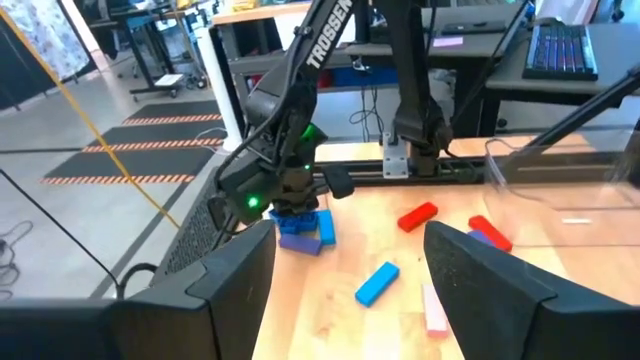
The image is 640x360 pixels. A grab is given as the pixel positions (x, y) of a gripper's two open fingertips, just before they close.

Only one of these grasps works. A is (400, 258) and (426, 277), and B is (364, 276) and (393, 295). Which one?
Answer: B

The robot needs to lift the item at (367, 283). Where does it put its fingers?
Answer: [[365, 277], [390, 295]]

